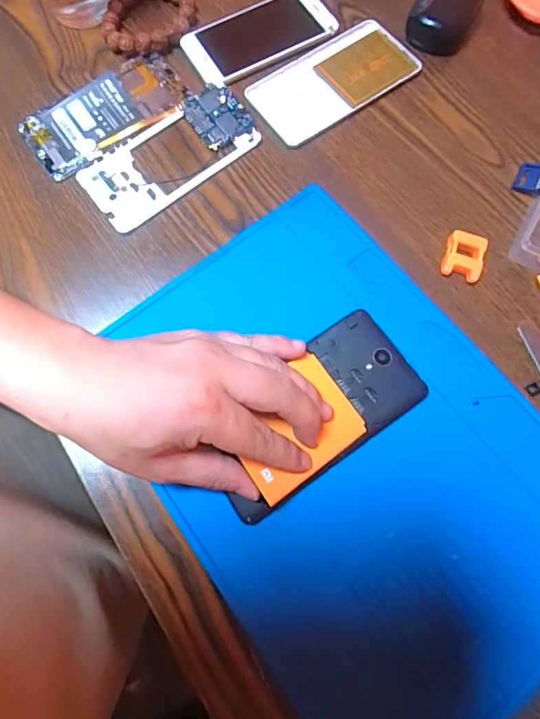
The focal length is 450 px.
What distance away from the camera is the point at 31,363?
245 mm

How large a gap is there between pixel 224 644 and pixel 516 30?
541 millimetres

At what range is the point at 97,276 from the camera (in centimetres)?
32.2

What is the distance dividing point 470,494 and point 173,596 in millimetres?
195

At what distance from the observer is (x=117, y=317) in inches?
12.37

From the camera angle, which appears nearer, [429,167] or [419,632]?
[419,632]

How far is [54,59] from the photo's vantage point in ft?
1.18

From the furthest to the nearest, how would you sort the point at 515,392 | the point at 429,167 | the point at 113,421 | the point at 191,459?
the point at 429,167, the point at 515,392, the point at 191,459, the point at 113,421

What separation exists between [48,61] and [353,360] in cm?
38.0

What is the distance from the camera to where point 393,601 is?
11.60 inches

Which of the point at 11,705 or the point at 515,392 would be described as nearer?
the point at 11,705

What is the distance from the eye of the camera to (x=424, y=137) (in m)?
0.36

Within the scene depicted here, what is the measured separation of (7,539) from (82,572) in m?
0.07

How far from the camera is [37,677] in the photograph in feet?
0.89

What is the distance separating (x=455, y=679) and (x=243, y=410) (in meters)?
0.19

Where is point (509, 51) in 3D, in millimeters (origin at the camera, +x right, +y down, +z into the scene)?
(215, -280, 388)

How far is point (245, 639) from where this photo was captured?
0.943 feet

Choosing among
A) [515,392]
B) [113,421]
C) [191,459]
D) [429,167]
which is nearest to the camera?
[113,421]

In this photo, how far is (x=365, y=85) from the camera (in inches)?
14.21

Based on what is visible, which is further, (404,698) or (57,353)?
(404,698)

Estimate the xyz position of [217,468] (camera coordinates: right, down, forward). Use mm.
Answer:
(-33, 61, 272)

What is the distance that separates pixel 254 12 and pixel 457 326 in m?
0.34

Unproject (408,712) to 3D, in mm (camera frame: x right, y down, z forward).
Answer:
(72, 187, 283)
